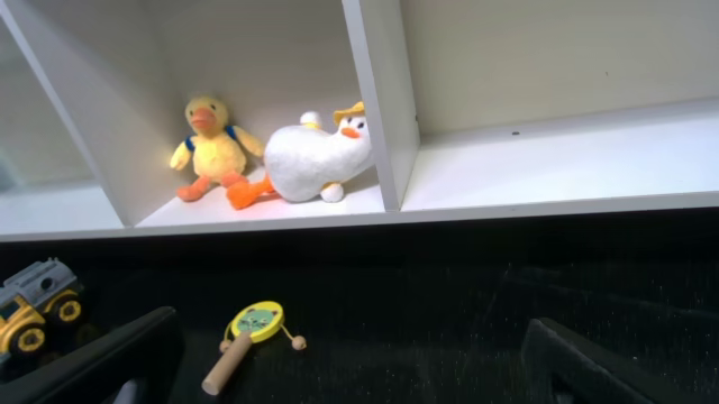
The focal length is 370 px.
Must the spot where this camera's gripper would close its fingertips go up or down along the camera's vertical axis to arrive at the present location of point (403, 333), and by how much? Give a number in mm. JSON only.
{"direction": "down", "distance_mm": 77}

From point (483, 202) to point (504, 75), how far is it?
0.678ft

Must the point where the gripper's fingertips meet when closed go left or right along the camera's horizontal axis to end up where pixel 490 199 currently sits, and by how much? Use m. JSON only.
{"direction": "right", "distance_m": 0.110}

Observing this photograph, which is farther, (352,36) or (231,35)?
(231,35)

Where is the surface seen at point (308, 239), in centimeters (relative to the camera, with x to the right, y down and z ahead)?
(-6.3, 4.3, 46.9)

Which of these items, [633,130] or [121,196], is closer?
[633,130]

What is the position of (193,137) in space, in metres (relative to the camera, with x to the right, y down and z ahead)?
(-0.203, -0.085, 0.455)

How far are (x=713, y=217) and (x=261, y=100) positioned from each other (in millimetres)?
500

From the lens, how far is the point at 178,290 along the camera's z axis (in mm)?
440

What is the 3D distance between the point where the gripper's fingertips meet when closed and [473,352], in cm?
21.3

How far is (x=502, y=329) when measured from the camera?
28.8 cm

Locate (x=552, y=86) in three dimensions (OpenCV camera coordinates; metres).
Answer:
(0.226, -0.138, 0.425)

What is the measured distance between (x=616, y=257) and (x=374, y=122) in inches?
9.72

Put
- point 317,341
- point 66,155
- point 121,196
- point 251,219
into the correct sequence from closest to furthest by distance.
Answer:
1. point 317,341
2. point 251,219
3. point 121,196
4. point 66,155

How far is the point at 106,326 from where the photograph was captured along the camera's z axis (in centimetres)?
41.1

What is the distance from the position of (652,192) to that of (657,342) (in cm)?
10.6

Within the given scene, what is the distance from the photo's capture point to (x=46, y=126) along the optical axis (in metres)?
0.63

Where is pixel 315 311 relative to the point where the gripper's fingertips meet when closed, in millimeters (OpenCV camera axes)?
(-41, 72, 255)

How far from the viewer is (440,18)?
1.349 feet

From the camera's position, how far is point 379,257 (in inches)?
15.86

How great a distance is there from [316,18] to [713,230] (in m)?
0.44

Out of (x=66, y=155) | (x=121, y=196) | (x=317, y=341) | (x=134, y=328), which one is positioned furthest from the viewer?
(x=66, y=155)

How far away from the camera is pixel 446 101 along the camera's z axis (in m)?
0.46

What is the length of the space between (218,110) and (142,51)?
0.12 metres

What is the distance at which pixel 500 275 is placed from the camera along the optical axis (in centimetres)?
33.8

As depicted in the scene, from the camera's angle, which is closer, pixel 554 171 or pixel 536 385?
pixel 536 385

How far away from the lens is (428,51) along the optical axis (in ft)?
1.41
